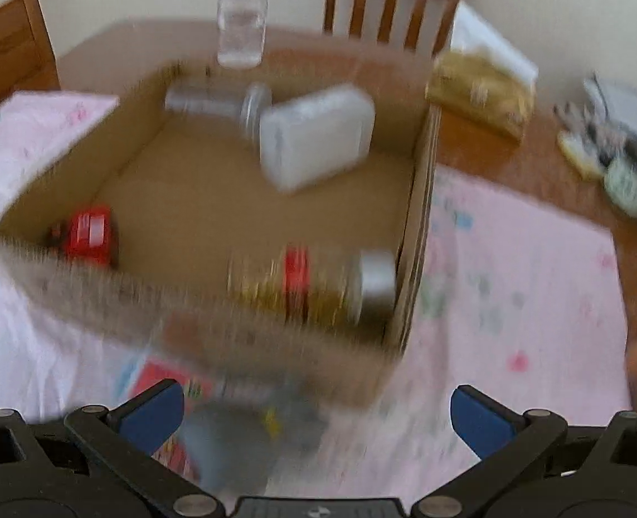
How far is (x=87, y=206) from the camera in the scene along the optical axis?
289mm

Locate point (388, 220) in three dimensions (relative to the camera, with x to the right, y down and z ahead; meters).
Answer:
(0.053, -0.030, 0.316)

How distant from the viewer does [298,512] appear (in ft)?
0.172

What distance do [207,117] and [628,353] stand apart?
41.6cm

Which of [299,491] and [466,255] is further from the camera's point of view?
[466,255]

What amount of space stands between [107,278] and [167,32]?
0.560m

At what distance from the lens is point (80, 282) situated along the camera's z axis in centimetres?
19.5

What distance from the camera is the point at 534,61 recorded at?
3.428ft

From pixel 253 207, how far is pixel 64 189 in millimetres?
145

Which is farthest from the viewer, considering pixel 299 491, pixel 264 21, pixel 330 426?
pixel 264 21

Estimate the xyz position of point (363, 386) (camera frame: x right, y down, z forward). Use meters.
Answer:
(0.022, 0.062, 0.197)

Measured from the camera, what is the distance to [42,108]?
41.2cm

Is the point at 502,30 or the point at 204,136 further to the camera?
the point at 502,30

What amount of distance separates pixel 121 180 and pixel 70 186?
0.191 ft

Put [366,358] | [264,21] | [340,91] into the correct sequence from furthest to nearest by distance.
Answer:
1. [264,21]
2. [340,91]
3. [366,358]

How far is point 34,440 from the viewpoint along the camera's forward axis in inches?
2.49

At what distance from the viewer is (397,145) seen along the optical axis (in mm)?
366

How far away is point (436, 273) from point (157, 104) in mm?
286

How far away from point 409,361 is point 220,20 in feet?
1.491

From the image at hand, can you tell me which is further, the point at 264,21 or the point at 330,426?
the point at 264,21

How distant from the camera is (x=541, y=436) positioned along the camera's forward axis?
73 millimetres

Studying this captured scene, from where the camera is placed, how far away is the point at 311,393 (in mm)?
218

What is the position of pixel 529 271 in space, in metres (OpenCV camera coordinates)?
(0.175, 0.008, 0.314)
